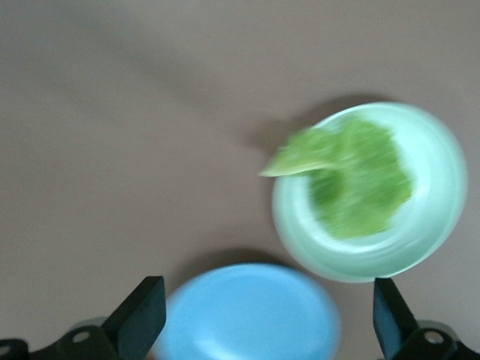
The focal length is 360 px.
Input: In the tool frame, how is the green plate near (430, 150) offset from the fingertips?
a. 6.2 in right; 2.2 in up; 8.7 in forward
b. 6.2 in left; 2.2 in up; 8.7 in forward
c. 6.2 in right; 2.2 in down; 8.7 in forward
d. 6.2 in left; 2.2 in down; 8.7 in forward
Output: a. 6.2 in right; 2.2 in up; 8.7 in forward
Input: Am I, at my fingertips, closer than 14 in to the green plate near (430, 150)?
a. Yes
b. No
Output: a. Yes
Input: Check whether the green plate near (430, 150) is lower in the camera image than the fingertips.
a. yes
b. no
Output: b. no
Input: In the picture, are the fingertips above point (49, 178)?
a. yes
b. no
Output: b. no
